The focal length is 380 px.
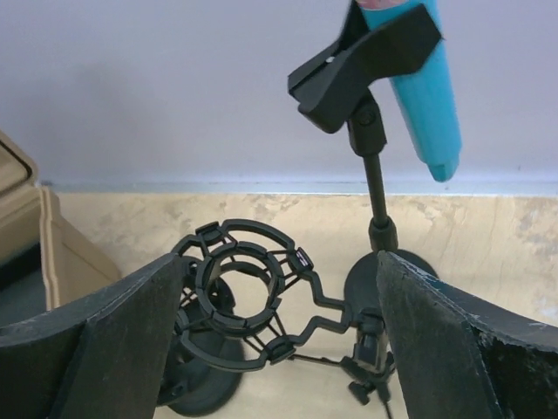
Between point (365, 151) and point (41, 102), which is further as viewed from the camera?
point (41, 102)

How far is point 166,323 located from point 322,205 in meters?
0.442

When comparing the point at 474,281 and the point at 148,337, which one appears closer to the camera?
the point at 148,337

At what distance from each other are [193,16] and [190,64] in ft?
0.210

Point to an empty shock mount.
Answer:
(240, 292)

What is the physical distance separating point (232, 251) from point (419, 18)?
16.7 centimetres

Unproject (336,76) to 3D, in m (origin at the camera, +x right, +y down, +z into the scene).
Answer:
(0.030, -0.069, 0.198)

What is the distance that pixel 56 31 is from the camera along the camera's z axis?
1.541ft

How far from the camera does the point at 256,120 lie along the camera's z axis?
51.7 cm

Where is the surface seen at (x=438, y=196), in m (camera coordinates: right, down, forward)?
(0.211, -0.016, 0.498)

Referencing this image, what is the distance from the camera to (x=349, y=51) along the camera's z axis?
19.4 centimetres

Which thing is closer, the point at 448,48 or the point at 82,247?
the point at 448,48

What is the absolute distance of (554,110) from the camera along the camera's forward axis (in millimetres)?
400

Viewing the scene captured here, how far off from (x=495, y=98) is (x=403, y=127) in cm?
10.2

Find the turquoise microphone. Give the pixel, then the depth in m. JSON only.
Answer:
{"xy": [425, 96], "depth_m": 0.219}

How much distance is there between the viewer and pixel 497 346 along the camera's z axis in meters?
0.066

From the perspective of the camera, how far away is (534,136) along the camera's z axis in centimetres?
43.4

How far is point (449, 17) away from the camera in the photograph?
1.143ft

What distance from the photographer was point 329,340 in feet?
1.404
